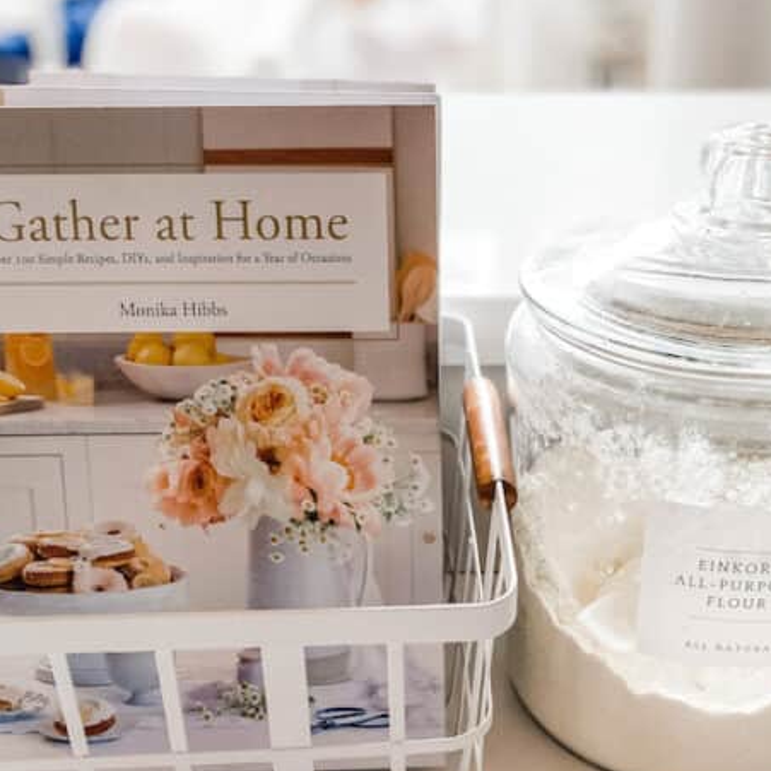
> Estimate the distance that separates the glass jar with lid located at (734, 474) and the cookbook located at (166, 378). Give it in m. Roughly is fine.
0.22m
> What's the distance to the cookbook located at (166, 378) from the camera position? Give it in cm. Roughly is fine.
71cm
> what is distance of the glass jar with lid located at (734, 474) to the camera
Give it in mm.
748mm
